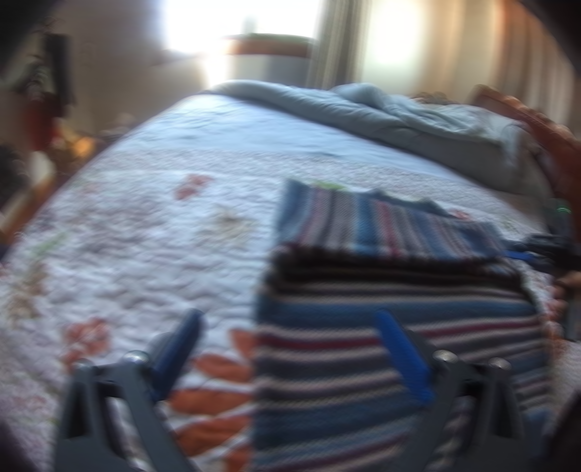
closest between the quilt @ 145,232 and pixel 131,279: pixel 131,279
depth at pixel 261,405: 0.144m
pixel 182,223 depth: 0.300m
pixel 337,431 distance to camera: 0.131m
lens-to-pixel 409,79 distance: 1.346m
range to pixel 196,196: 0.358m
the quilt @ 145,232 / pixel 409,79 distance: 2.223m
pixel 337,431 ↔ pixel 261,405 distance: 0.067m
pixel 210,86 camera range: 1.461m
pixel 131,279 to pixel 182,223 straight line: 0.117m
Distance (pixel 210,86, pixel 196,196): 1.783m
